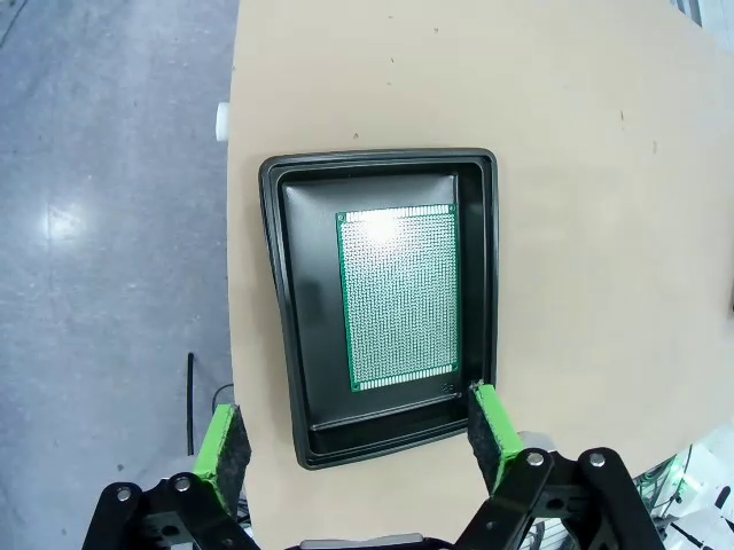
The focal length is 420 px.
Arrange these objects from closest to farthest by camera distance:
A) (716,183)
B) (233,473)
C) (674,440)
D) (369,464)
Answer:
(233,473) → (369,464) → (716,183) → (674,440)

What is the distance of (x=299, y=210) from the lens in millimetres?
240

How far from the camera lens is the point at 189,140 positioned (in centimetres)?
97.7

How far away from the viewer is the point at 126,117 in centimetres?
91.0

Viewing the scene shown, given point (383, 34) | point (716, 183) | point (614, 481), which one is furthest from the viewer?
point (716, 183)

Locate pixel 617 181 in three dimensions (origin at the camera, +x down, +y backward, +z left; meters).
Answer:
(-0.087, -0.309, -0.220)

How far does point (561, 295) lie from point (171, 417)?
3.823 ft

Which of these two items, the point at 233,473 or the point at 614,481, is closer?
the point at 614,481

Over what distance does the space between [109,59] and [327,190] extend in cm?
106.1

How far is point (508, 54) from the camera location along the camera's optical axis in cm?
25.8

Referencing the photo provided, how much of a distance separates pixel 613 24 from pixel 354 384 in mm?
386

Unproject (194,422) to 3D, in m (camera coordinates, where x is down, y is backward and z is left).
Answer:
(0.432, -1.135, 0.521)

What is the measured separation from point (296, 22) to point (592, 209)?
0.27m

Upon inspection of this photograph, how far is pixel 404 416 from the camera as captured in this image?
282 mm

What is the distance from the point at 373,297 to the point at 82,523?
161.7cm

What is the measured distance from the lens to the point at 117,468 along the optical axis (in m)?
1.09

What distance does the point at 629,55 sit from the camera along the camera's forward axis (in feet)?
0.95

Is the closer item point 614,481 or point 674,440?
point 614,481

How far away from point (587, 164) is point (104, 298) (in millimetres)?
1150

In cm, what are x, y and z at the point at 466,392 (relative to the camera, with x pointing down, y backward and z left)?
(8.4, -29.7, -7.5)

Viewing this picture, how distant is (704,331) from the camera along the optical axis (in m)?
0.41

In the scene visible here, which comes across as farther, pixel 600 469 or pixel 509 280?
pixel 509 280

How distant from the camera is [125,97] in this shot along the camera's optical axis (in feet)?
2.94
